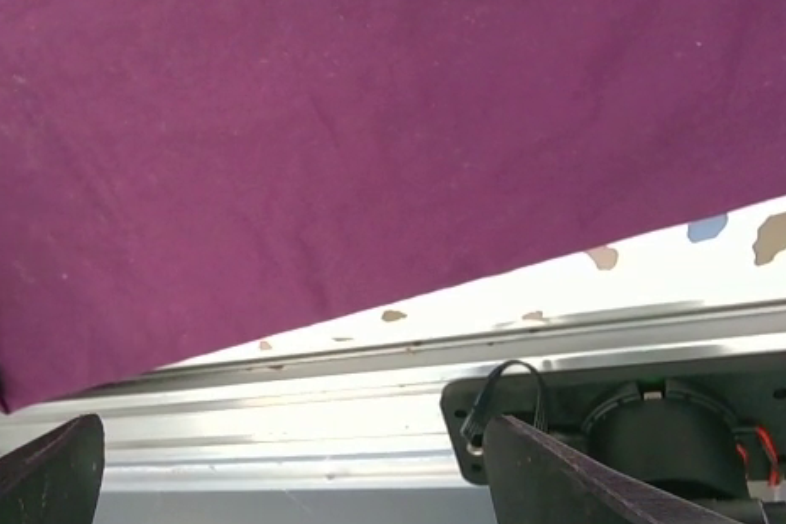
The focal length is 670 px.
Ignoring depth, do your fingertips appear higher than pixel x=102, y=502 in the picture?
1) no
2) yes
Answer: 2) yes
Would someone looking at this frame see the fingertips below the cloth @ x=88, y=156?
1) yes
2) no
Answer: 1) yes
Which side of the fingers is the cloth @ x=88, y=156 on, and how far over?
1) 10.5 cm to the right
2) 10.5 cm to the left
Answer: 2) 10.5 cm to the left
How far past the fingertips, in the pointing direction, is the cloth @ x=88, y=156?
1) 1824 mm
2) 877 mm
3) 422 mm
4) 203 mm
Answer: 4) 203 mm
